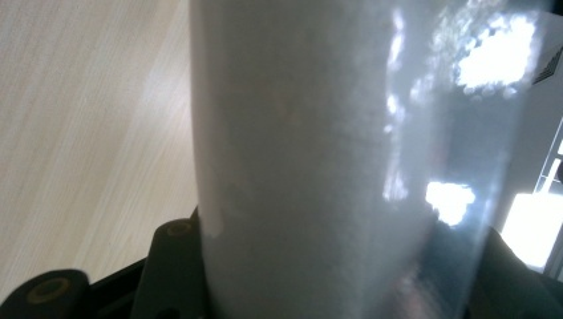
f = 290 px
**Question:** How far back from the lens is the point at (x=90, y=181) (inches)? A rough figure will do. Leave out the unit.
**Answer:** 8

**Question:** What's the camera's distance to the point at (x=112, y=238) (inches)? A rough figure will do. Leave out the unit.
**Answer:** 10

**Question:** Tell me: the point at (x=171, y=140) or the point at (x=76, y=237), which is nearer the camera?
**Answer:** point at (x=76, y=237)

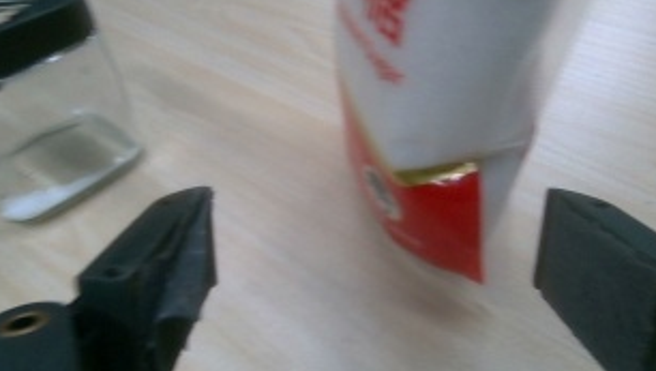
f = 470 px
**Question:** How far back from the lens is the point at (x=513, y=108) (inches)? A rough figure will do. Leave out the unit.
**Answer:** 4

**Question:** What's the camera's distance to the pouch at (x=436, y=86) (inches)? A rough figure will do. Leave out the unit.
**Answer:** 4

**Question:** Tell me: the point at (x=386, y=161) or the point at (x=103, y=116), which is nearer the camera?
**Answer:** point at (x=386, y=161)

